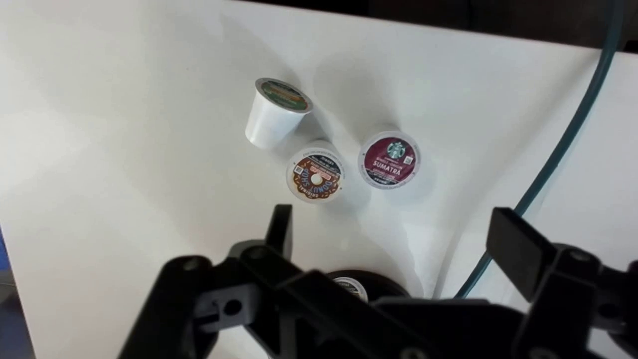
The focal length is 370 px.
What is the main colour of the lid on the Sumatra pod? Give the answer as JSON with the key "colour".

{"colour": "maroon"}

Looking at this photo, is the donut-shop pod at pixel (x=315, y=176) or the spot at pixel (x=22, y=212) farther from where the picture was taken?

That would be the spot at pixel (x=22, y=212).

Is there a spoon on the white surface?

No, there is no spoon in view on the white surface.

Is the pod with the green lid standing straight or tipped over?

The pod with the green lid is tipped over, with its side showing.

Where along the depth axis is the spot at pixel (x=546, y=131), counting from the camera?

It's about 32 cm away.

